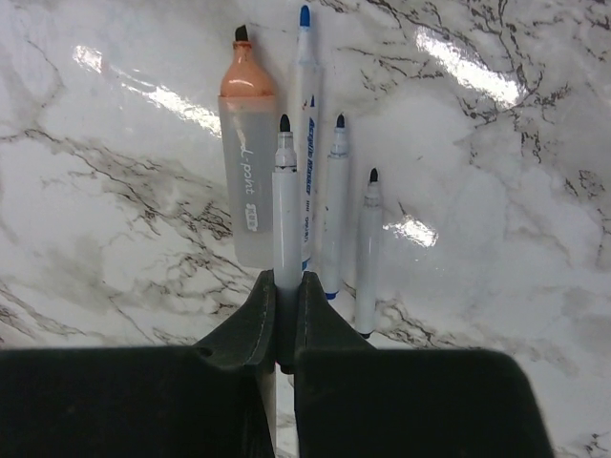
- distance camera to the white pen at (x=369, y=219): 17 cm
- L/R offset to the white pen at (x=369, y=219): 3 cm right
